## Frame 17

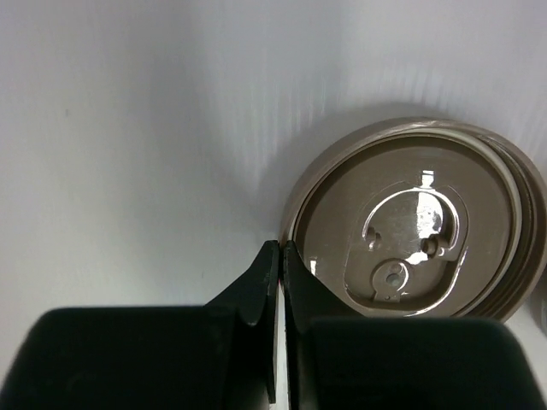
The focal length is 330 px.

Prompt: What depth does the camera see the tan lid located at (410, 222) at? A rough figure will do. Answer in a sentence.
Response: The estimated depth of the tan lid located at (410, 222) from the camera is 0.15 m.

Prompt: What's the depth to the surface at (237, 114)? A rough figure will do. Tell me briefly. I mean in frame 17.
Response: The surface at (237, 114) sits 0.13 m from the camera.

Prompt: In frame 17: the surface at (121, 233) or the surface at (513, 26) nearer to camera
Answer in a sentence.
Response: Depth-wise, of the surface at (121, 233) and the surface at (513, 26), the nearer is the surface at (513, 26).

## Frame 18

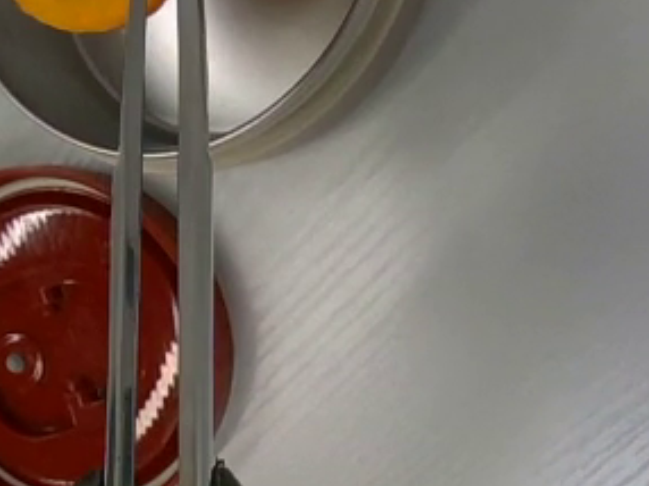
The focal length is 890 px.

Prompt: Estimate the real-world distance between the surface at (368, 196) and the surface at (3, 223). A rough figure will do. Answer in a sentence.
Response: The actual distance between the surface at (368, 196) and the surface at (3, 223) is close to 0.12 m.

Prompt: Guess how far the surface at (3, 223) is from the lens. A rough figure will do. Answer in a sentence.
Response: The surface at (3, 223) has a depth from the camera of 0.27 m.

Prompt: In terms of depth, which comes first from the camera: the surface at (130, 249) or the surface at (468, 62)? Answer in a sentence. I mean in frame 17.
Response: For the surface at (130, 249) versus the surface at (468, 62), closer to the camera is the surface at (468, 62).

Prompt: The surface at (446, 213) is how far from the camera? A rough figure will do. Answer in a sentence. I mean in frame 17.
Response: The distance from the camera to the surface at (446, 213) is 0.14 m.

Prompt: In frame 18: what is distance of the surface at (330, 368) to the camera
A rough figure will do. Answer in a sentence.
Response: The camera sees the surface at (330, 368) at a depth of 0.26 m.

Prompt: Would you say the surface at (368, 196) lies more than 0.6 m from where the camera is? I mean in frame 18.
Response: No.

